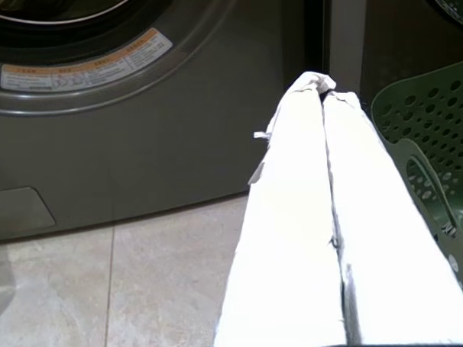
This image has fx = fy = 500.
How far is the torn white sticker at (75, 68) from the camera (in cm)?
70.3
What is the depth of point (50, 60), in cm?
70.3
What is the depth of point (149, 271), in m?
0.855
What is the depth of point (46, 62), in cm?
70.3
